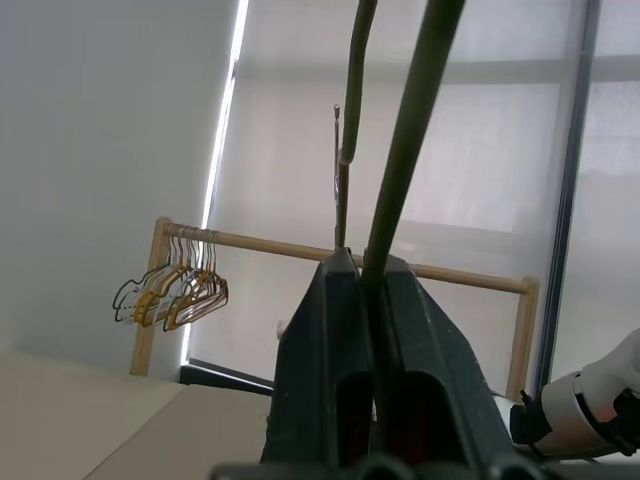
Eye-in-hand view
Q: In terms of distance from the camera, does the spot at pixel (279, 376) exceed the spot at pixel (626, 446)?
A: no
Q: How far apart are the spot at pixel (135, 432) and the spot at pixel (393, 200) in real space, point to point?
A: about 26.8 inches
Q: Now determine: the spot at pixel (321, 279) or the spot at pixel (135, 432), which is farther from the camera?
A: the spot at pixel (135, 432)
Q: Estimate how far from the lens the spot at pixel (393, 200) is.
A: about 2.6 inches
